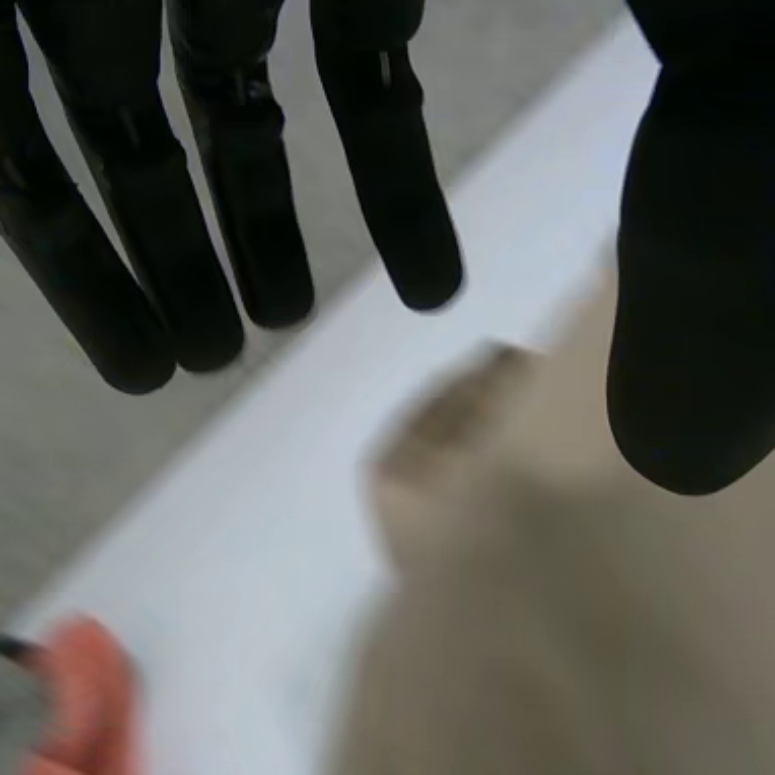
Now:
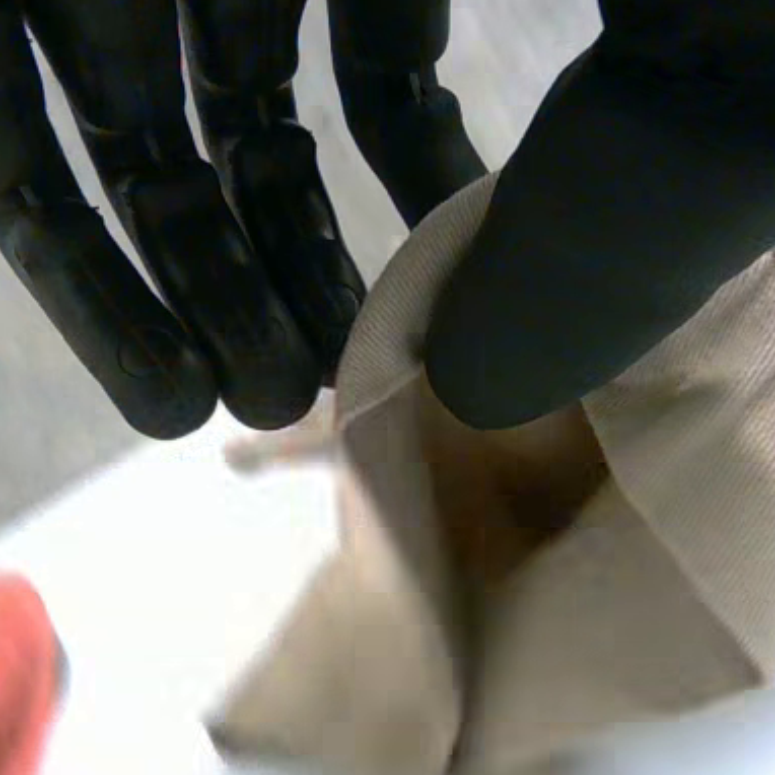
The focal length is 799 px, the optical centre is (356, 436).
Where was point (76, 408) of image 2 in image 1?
[91, 464]
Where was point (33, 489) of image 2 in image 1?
[74, 535]
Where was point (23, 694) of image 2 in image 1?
[113, 697]
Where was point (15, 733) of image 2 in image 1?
[115, 723]
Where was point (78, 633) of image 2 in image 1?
[138, 645]
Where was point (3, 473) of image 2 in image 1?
[47, 528]
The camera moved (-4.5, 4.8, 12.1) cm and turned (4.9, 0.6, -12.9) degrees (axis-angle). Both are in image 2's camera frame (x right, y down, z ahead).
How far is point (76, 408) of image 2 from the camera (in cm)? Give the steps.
Match in image 1: (91, 464)
Lens distortion: small
Without the rotation = (91, 464) rotated by (-4.9, -0.6, 12.9) degrees = (74, 471)
Parallax in y = 471 - 408 = 63 px
Pixels from centre = 471 - 436 = 35 px
Depth = (focal length * move down - pixels from centre * move ahead) / parallax = (799 * 4.8 - 35 * 12.1) / 63 = (3835.2 - 423.5) / 63 = 3411.7 / 63 = 54.2 cm
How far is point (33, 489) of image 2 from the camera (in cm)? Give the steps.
Match in image 1: (74, 535)
Lens distortion: small
Without the rotation = (74, 535) rotated by (-4.9, -0.6, 12.9) degrees = (39, 537)
Parallax in y = 537 - 489 = 48 px
Pixels from centre = 537 - 436 = 101 px
Depth = (focal length * move down - pixels from centre * move ahead) / parallax = (799 * 4.8 - 101 * 12.1) / 48 = (3835.2 - 1222.1) / 48 = 2613.1 / 48 = 54.4 cm
